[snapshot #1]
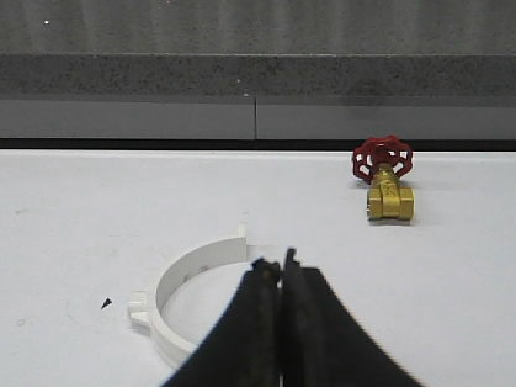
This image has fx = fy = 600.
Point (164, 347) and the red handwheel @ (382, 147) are 25 cm apart.
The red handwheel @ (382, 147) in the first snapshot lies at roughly 50 cm from the camera.
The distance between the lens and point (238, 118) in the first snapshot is 58 cm.
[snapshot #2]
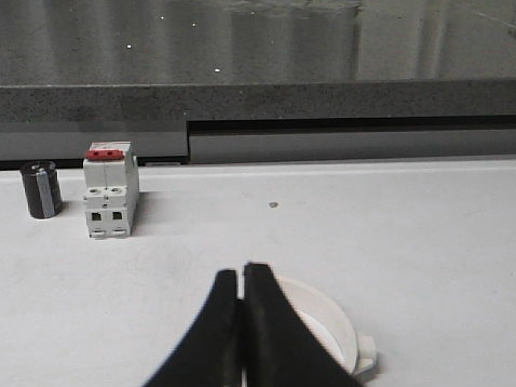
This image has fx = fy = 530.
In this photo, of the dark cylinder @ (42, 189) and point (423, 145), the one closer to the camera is the dark cylinder @ (42, 189).
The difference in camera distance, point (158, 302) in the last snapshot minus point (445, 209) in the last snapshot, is -12 cm.
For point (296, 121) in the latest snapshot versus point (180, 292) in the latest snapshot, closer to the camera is point (180, 292) in the latest snapshot.
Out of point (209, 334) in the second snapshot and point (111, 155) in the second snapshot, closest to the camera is point (209, 334) in the second snapshot.
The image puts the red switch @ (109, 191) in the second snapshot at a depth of 45 cm.
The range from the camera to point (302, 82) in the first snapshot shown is 56 cm.
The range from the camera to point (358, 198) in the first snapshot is 51 cm.
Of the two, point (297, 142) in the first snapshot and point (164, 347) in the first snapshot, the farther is point (297, 142) in the first snapshot.
